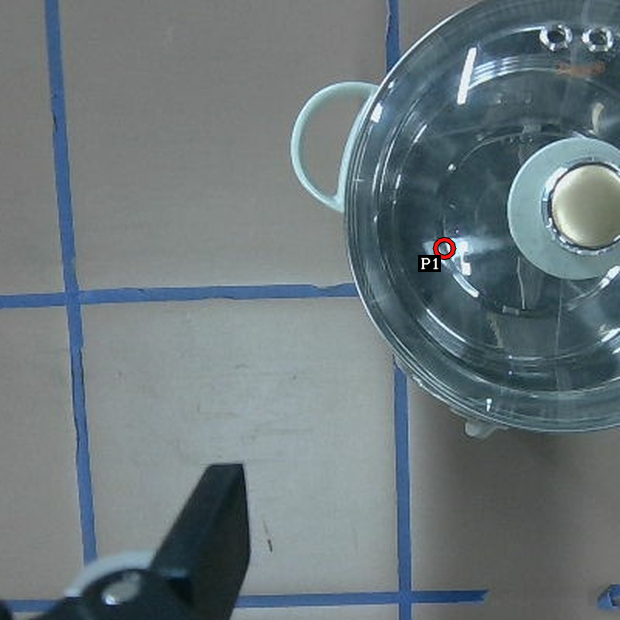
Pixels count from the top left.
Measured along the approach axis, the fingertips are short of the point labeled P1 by three hundred eight millimetres.
